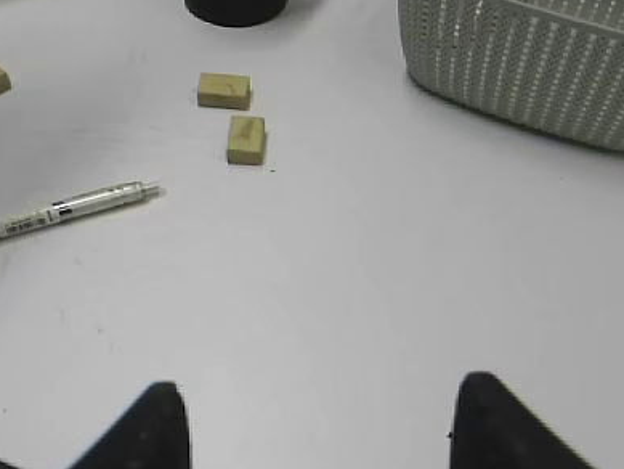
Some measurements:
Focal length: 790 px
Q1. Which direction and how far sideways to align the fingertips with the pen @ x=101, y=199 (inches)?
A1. Looks like 4.7 in left.

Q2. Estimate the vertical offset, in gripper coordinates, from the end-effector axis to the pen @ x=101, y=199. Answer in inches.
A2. Go 2.9 in down.

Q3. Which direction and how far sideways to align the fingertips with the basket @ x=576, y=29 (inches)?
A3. Looks like 5.7 in right.

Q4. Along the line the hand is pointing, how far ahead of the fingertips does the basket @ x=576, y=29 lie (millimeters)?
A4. Estimated 347 mm.

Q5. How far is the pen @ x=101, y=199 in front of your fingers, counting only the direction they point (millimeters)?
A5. 325 mm in the pointing direction.

